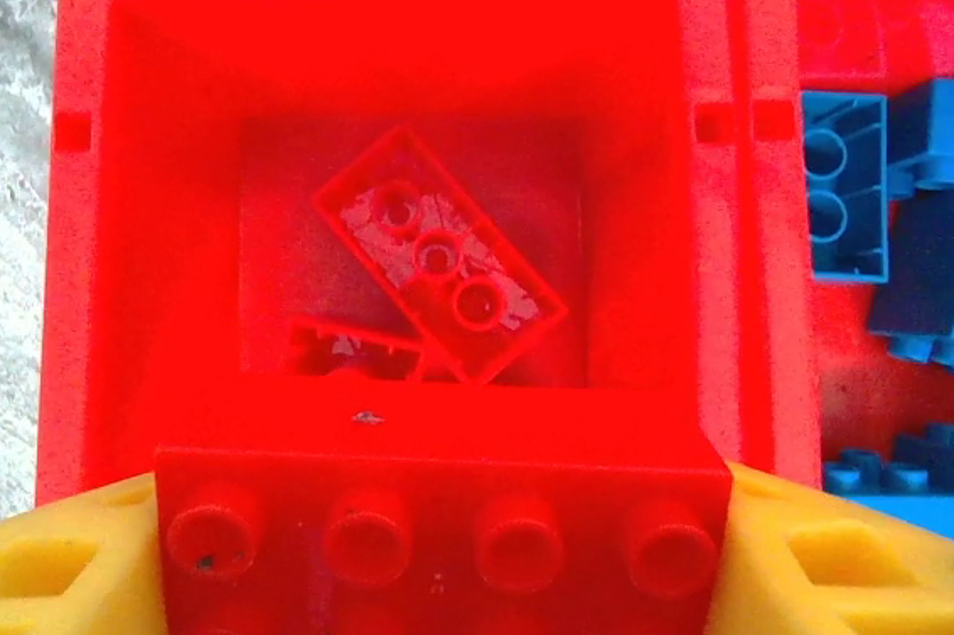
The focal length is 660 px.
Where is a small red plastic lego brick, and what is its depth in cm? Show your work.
Pixel: (408, 221)
Opposite edges: (358, 160), (522, 353)
Apparent size = sqrt((522 - 358)**2 + (353 - 160)**2) = 253 px
Physical size ~ 6.5 cm
Distance = focal length * physical size / apparent size = 660 * 6.5 / 253 = 17.0 cm
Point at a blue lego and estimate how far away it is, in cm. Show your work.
Pixel: (843, 123)
Opposite edges: (844, 92), (847, 279)
Apparent size = sqrt((847 - 844)**2 + (279 - 92)**2) = 187 px
Physical size ~ 4.8 cm
Distance = focal length * physical size / apparent size = 660 * 4.8 / 187 = 16.9 cm
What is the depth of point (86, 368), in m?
0.112
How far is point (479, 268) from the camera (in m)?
0.170
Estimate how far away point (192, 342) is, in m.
0.155
